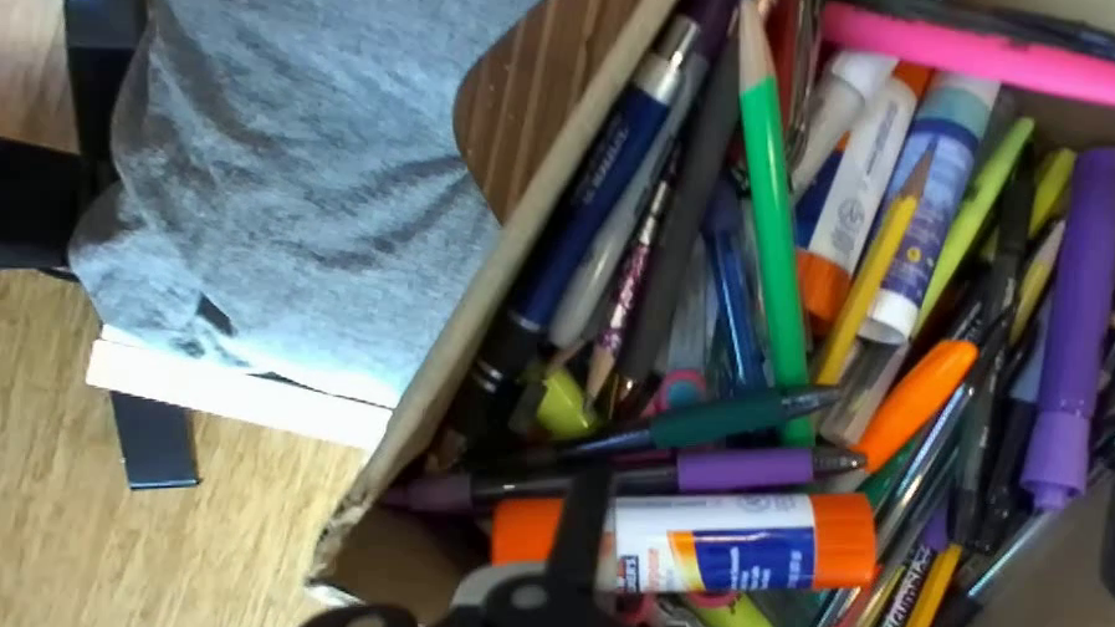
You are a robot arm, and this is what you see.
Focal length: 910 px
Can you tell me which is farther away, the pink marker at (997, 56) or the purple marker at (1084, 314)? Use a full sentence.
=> Of the pink marker at (997, 56) and the purple marker at (1084, 314), the more remote from the camera is the purple marker.
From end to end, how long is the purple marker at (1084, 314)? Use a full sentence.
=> Tip to tip, the purple marker at (1084, 314) measures about 0.120 m.
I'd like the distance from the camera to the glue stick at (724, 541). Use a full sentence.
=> Along the camera's viewing axis, the glue stick at (724, 541) is 0.248 m out.
